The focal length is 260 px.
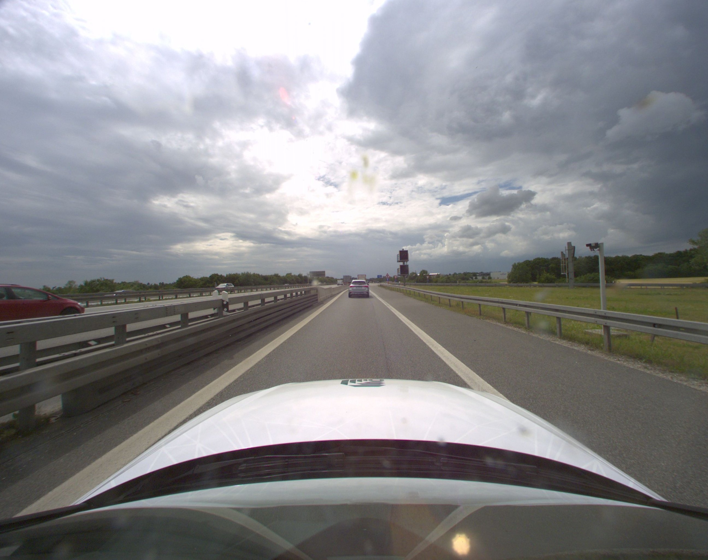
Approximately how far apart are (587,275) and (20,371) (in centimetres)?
6883

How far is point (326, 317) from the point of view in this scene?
36.6 feet

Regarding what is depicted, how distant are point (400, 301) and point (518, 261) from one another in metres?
55.8

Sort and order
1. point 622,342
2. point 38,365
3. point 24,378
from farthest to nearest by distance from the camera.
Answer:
point 622,342
point 38,365
point 24,378

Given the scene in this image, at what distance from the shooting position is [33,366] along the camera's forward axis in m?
2.79

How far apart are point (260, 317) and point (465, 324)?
685 cm

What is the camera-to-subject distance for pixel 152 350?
3861 millimetres

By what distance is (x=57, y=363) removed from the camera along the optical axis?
8.72ft

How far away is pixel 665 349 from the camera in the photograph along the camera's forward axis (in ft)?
20.0

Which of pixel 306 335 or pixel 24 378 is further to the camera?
pixel 306 335

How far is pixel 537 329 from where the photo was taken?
7641 millimetres

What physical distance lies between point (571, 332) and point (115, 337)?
32.7 feet

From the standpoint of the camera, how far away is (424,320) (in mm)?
9814

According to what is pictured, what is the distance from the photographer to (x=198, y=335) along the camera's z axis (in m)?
5.24

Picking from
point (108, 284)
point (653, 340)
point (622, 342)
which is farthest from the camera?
point (108, 284)

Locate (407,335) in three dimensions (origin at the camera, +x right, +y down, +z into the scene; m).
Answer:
(1.34, 1.53, 7.26)

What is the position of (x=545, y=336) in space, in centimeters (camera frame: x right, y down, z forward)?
(489, 150, 695)

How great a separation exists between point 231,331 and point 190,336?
5.61 feet

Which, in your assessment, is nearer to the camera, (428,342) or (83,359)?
(83,359)

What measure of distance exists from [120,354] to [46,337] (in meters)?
0.70

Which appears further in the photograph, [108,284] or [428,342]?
[108,284]

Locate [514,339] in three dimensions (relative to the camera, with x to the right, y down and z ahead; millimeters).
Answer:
(3792, 1467, 6466)

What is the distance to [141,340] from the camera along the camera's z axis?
391 cm
